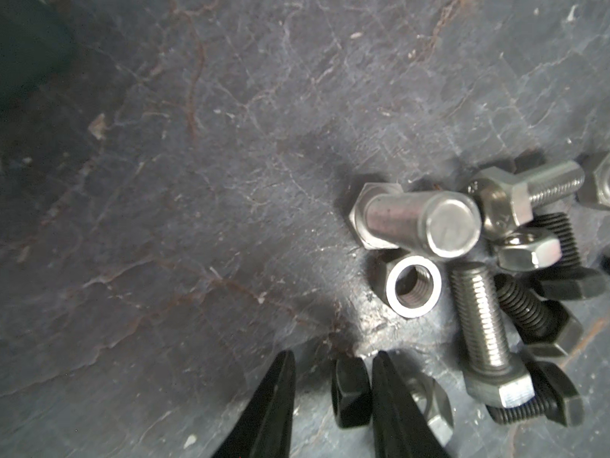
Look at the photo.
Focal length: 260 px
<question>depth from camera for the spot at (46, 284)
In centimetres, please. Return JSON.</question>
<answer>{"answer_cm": 9.7}</answer>
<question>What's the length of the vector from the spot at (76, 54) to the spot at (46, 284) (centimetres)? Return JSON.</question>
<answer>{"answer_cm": 7.2}</answer>
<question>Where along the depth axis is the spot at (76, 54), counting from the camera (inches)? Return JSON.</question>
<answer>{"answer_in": 3.5}</answer>
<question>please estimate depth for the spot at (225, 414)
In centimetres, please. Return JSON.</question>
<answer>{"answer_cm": 10.6}</answer>
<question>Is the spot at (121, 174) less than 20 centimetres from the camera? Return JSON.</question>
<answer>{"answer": true}</answer>
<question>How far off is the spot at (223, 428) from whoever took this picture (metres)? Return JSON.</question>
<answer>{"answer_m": 0.107}</answer>
